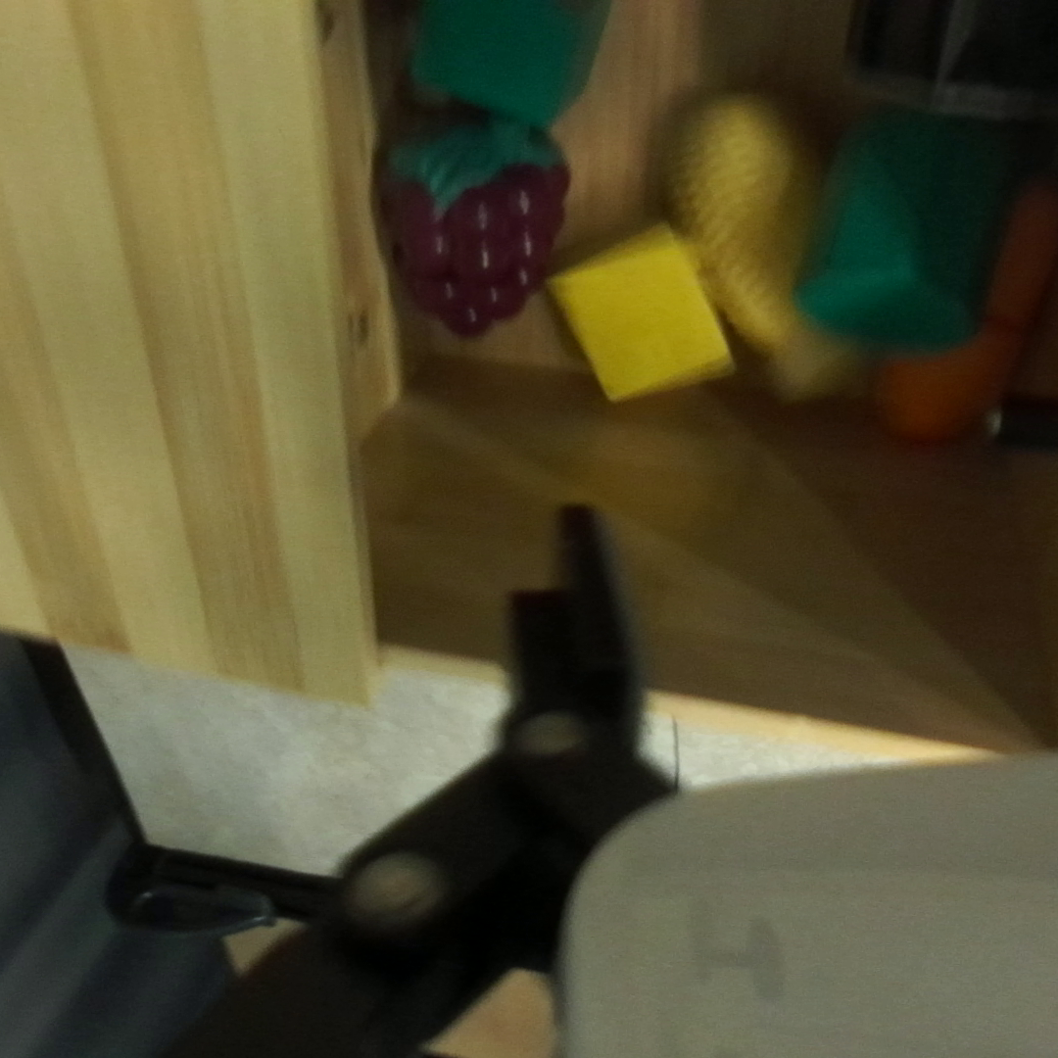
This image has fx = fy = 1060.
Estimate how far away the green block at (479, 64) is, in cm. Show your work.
True size ≈ 4.2 cm
Edges: (412, 64), (592, 64)
Size in pixels = 592 − 412 = 180 px
Depth = focal length × true size / size in pixels = 1060 × 4.2 / 180 = 24.7 cm
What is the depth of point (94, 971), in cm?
69.2
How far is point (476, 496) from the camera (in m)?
0.270
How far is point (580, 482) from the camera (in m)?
0.273
